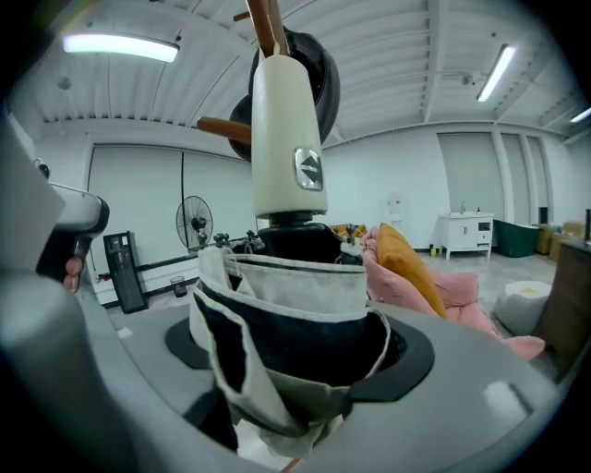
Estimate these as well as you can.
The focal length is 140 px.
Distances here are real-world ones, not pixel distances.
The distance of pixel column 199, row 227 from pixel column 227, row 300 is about 2.14 m.
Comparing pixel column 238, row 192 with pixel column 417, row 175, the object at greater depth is pixel column 238, row 192.
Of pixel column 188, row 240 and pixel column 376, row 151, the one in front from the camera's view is pixel column 188, row 240.
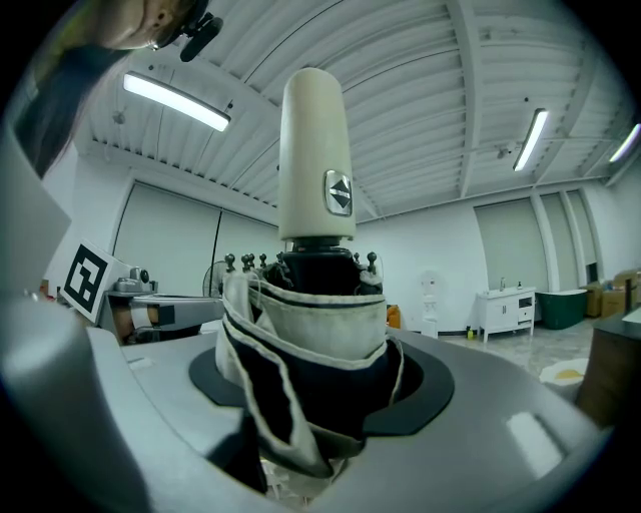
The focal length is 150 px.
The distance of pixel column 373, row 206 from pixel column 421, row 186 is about 1.03 m.
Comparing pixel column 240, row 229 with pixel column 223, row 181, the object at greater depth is pixel column 240, row 229.
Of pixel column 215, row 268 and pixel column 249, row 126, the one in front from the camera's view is pixel column 249, row 126.
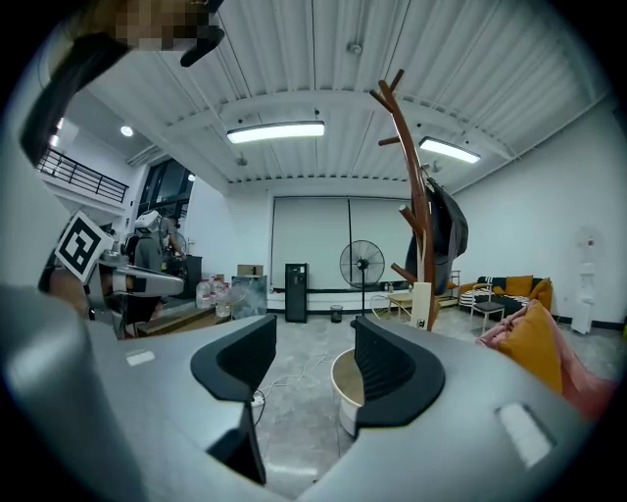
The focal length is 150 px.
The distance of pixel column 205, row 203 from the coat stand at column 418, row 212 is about 4.26 m.
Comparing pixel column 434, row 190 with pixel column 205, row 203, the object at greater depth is pixel column 205, row 203.
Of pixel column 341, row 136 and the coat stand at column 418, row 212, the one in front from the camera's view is the coat stand at column 418, row 212.
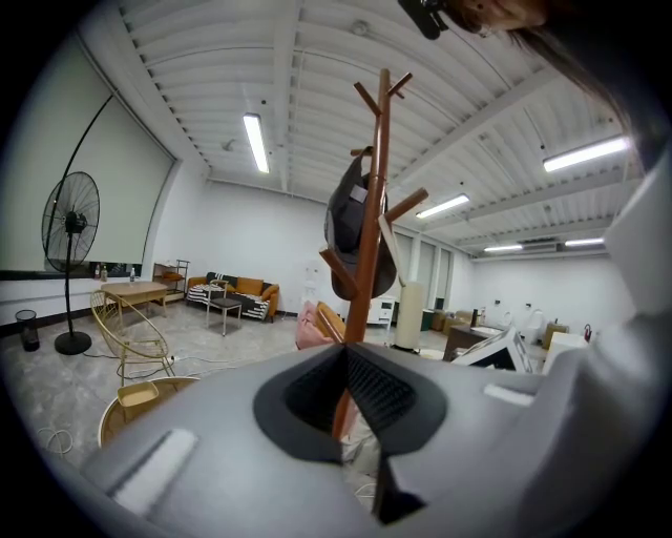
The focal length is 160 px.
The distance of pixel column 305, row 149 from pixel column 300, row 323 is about 2.48 m.
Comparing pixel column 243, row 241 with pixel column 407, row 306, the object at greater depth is pixel column 243, row 241.
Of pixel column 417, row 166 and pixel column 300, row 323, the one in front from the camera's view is pixel column 300, row 323.
